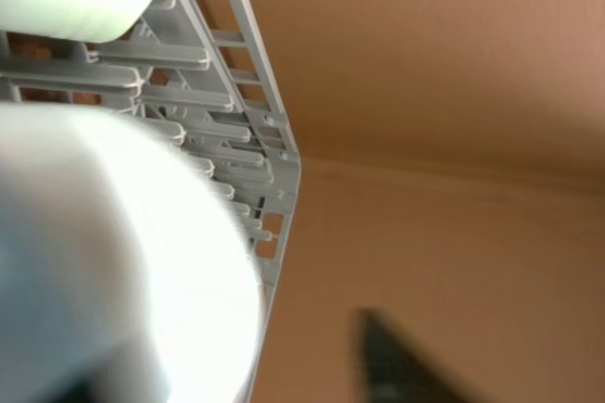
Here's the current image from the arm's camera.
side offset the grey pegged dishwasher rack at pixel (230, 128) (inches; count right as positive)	-1.5
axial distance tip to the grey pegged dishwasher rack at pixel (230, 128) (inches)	13.5
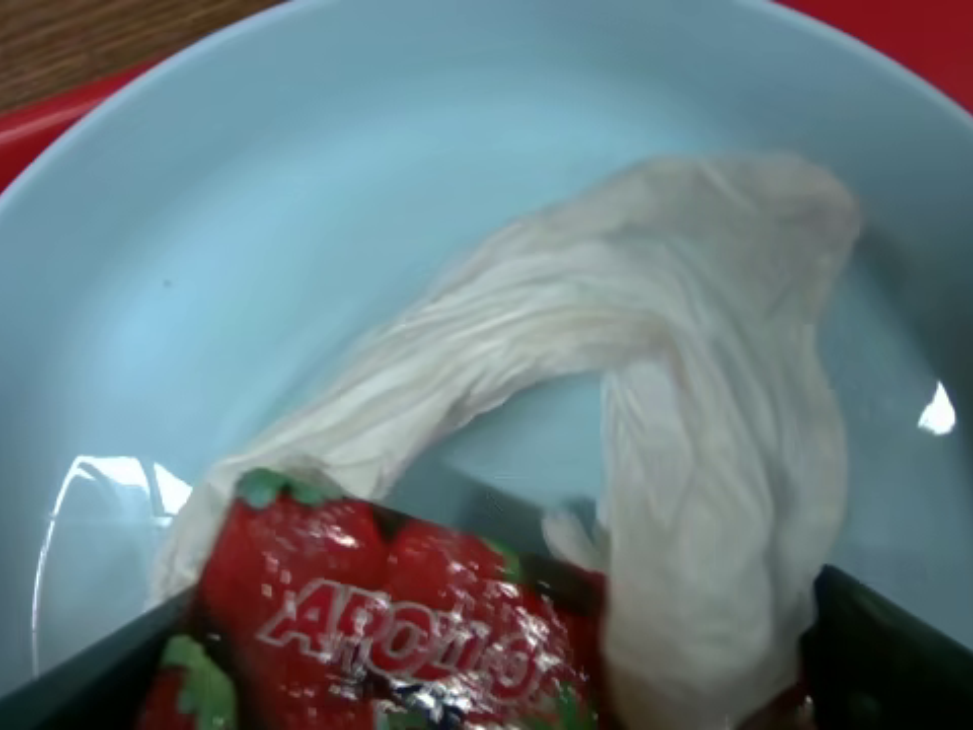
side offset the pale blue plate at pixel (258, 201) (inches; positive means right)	-1.6
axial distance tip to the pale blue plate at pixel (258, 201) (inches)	1.1
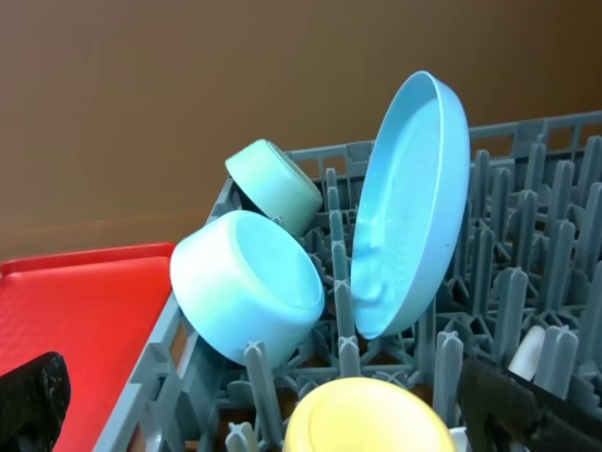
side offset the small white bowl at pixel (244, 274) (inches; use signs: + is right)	-0.5
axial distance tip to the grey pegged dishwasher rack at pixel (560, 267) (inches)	7.4
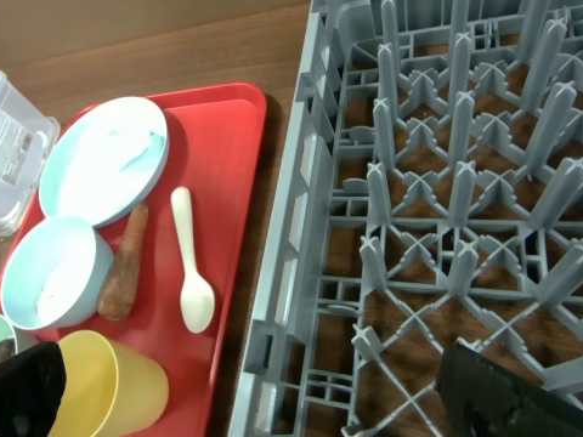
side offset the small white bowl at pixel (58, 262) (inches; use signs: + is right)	-8.2
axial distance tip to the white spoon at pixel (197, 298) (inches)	8.5
